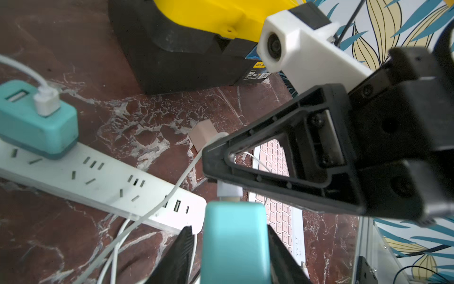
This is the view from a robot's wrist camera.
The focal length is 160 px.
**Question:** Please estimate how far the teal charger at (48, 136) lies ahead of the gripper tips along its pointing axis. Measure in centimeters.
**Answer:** 4.2 cm

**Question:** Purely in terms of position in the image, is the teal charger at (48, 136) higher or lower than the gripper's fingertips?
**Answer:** Higher

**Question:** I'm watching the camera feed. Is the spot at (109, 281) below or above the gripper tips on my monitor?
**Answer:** Below

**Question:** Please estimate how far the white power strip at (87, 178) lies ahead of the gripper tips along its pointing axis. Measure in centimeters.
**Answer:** 5.4 cm

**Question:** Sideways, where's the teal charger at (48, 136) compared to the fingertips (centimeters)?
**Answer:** Left 12.9 cm

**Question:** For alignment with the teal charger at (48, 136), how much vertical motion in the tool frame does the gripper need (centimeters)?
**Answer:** Up 3.9 cm

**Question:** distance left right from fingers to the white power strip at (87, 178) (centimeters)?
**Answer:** Left 12.8 cm

